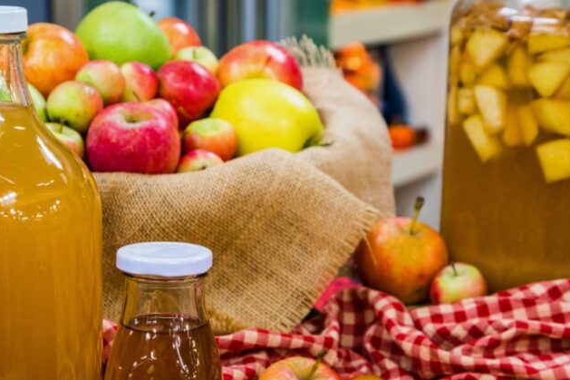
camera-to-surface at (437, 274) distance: 1.37 m
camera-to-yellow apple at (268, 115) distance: 1.42 m
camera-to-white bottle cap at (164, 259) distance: 0.97 m
